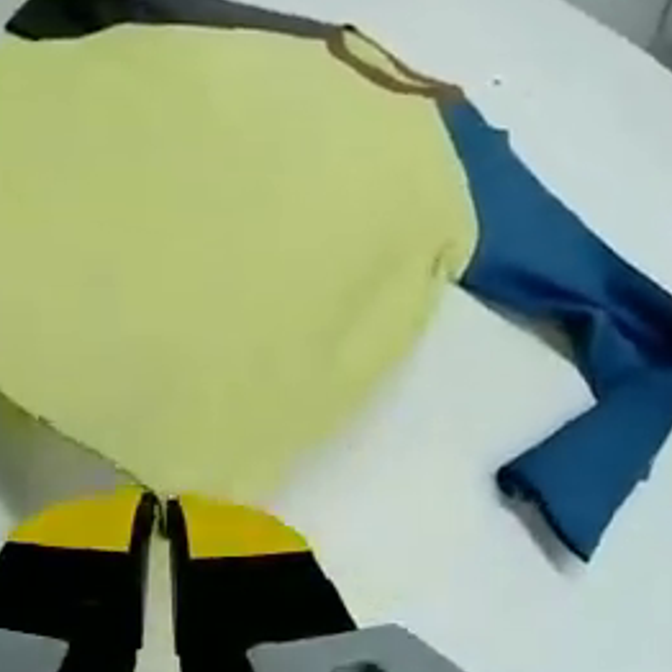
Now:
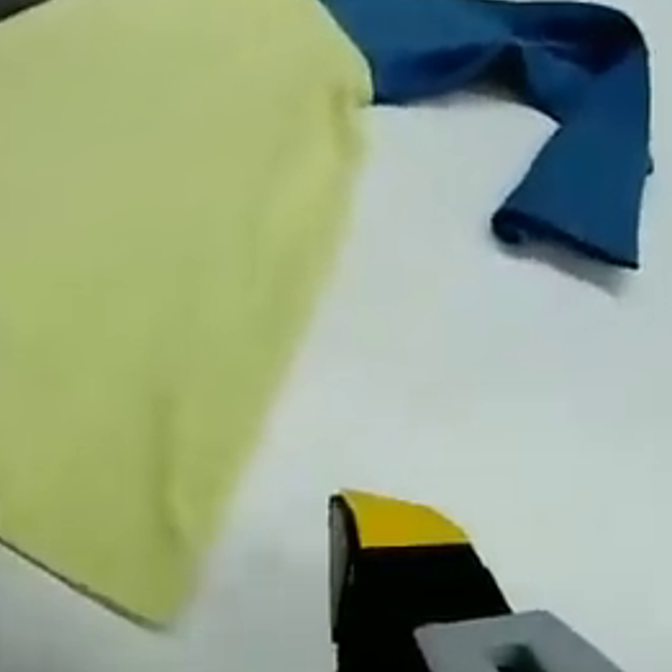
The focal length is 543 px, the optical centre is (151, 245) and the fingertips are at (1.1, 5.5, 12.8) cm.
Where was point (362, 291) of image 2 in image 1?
[373, 481]
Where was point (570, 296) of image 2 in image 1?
[530, 564]
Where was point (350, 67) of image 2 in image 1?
[459, 239]
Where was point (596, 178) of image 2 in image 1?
[597, 469]
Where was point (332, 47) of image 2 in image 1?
[453, 212]
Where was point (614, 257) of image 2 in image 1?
[575, 547]
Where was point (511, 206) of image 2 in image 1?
[519, 465]
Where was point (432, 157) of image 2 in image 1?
[481, 369]
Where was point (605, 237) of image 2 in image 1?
[576, 527]
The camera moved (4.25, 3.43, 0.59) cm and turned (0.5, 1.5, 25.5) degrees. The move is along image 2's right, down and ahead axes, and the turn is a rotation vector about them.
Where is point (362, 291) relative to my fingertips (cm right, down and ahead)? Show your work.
In image 1: (373, 481)
Lens distortion: too large to triangulate
Depth ≈ 18.7 cm
Right of the camera ≈ 7.7 cm
Down from the camera ≈ 1.7 cm
Offset = (right, down, depth) - fingertips = (7.7, 1.7, 18.7) - (1.1, 5.5, 12.8) = (6.6, -3.8, 5.9) cm
Between the fingers? no
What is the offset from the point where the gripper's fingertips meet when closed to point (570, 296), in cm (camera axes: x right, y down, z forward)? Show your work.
In image 1: (530, 564)
Lens distortion: too large to triangulate
Depth ≈ 15.8 cm
Right of the camera ≈ 15.7 cm
Down from the camera ≈ 1.9 cm
Offset = (right, down, depth) - fingertips = (15.7, 1.9, 15.8) - (1.1, 5.5, 12.8) = (14.6, -3.6, 3.0) cm
Between the fingers? no
